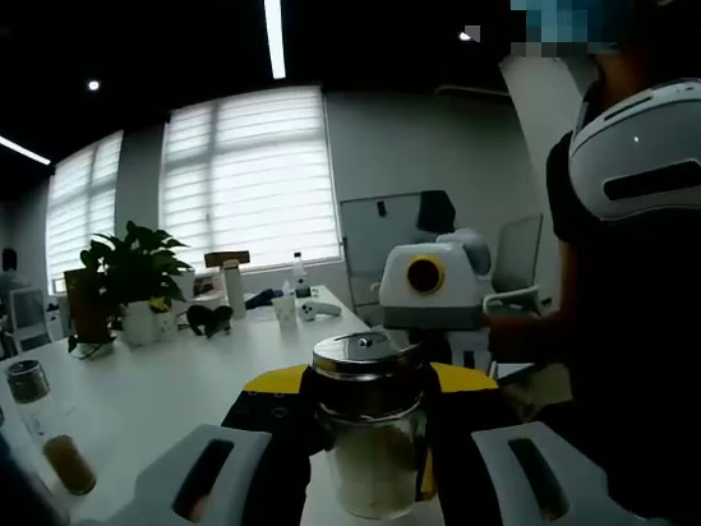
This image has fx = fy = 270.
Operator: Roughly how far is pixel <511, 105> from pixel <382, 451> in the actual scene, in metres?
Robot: About 3.6 m, straight-line.
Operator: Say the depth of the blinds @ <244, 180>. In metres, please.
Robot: Estimated at 2.2 m.
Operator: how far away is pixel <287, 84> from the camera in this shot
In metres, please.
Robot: Roughly 2.2 m from the viewpoint.
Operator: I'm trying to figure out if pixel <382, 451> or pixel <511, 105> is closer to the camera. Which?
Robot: Pixel <382, 451>, I think.
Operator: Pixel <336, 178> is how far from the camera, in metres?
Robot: Around 2.2 m.
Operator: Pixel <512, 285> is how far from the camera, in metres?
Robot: 1.2 m, roughly.
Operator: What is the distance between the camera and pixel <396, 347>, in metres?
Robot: 0.1 m, roughly.
